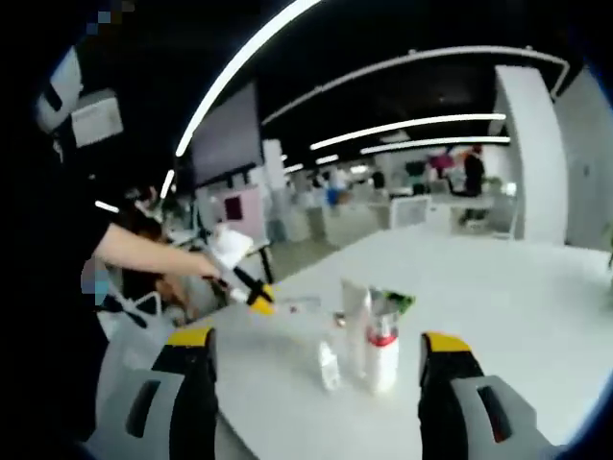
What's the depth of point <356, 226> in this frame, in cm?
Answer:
284.9
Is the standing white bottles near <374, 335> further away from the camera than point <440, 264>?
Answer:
nope
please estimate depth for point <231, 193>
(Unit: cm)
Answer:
92.3
